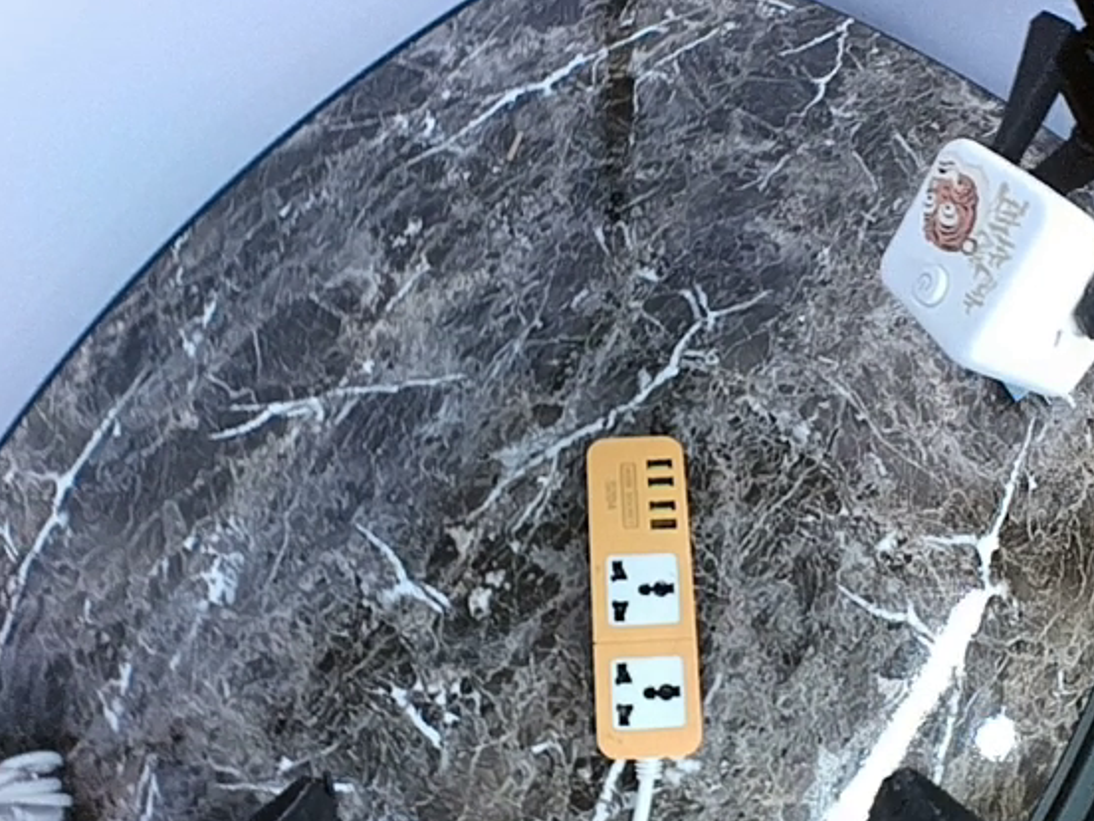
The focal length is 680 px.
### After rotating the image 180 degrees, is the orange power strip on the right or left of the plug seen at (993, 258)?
right

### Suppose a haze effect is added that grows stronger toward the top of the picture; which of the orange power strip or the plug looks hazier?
the plug

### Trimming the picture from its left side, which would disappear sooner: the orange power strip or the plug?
the orange power strip

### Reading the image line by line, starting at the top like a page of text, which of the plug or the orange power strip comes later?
the orange power strip

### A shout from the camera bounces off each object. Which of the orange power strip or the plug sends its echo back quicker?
the plug

